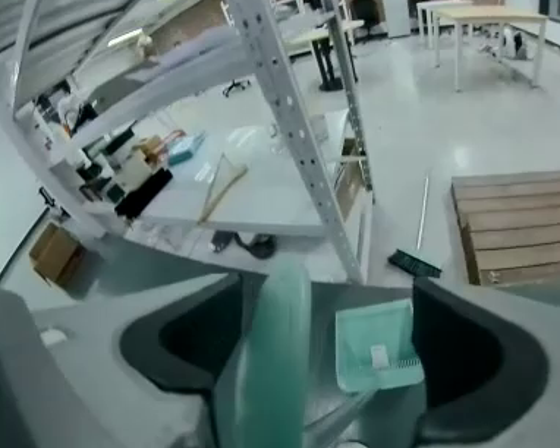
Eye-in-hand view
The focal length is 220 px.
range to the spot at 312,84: 285.8 cm
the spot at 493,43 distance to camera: 166.9 cm
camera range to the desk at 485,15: 80.7 cm
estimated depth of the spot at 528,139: 90.0 cm
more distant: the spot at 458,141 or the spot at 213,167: the spot at 458,141
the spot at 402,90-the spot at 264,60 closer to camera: the spot at 264,60
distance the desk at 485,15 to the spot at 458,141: 125.6 cm
